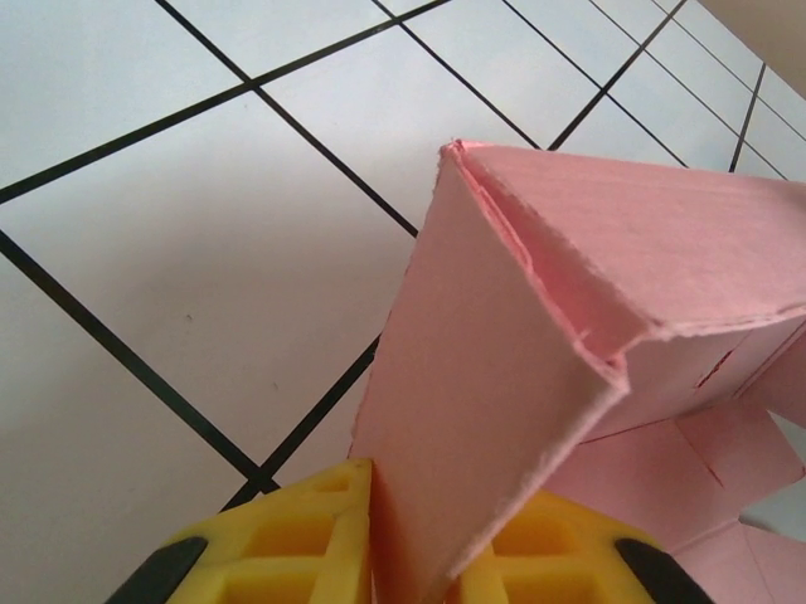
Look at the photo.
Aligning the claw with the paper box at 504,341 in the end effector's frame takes 0.4 inches to the right and 1.7 inches up.
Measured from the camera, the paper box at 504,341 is 2.3 inches away.
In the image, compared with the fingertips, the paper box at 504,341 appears higher.
